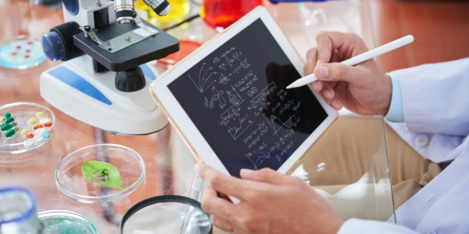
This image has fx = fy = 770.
distance from camera to the petri dish @ <94, 189> in millimeters? Use a full sentence.
Along the camera's viewing axis, the petri dish @ <94, 189> is 874 millimetres out.
Are the camera and pixel <249, 98> less than 1600 millimetres apart?
Yes
How far back from the lens is the white tablet @ <243, 99> in millimeters? Use a full sentence.
The scene depth at the white tablet @ <243, 99> is 884 millimetres.
If you stretched a string from the white tablet @ <243, 99> straight to the shirt cuff @ <395, 101>, how long would it be in millimeters? Use a full sentence.
Measured point to point, the white tablet @ <243, 99> and the shirt cuff @ <395, 101> are 235 millimetres apart.
Depth of the shirt cuff @ <395, 101> from the viewer in millimeters? Use a full sentence.
Measured from the camera, the shirt cuff @ <395, 101> is 1007 millimetres away.
distance camera the white stylus @ <359, 58>
[millimeters] Use a full sentence.
In camera coordinates, the white stylus @ <359, 58> has a depth of 947 millimetres.
